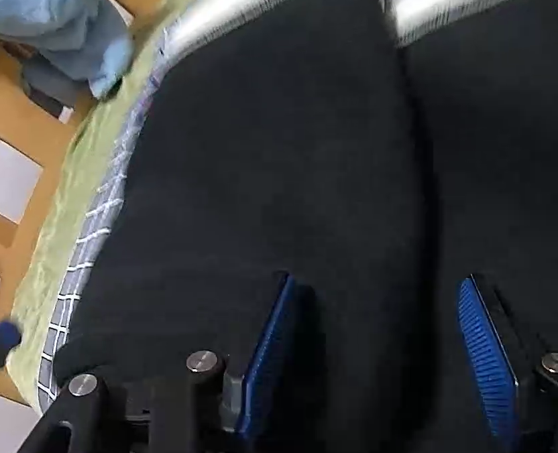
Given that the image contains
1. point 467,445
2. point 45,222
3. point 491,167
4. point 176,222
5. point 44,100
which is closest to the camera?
point 467,445

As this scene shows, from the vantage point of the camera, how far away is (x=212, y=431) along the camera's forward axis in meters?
0.07

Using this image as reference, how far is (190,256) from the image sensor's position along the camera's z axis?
0.543 ft

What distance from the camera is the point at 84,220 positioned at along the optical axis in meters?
0.51

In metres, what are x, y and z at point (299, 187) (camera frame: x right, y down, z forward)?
(0.007, -0.014, 0.150)

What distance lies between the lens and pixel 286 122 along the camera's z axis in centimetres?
16.6

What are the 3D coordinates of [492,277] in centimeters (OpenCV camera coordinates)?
(6.2, 1.6, 11.0)

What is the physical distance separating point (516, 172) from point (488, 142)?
0.051 ft

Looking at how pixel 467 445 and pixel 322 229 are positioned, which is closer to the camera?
pixel 467 445

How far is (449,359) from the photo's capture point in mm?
111

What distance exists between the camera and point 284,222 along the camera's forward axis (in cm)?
14.8

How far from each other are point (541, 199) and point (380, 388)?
75 mm

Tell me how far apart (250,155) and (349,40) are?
0.211 ft

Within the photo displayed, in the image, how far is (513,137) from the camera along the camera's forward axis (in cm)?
11.9

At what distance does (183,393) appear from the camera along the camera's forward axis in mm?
76

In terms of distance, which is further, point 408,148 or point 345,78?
point 345,78

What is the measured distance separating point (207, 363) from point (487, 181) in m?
0.10

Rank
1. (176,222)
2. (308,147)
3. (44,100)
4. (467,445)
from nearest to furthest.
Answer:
(467,445)
(308,147)
(176,222)
(44,100)

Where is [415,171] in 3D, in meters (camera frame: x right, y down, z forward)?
(0.044, -0.018, 0.128)

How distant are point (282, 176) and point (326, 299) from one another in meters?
0.05

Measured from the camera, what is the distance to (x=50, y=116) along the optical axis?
2.605 feet

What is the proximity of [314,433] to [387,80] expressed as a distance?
0.12 meters

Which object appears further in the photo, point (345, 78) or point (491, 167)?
point (345, 78)
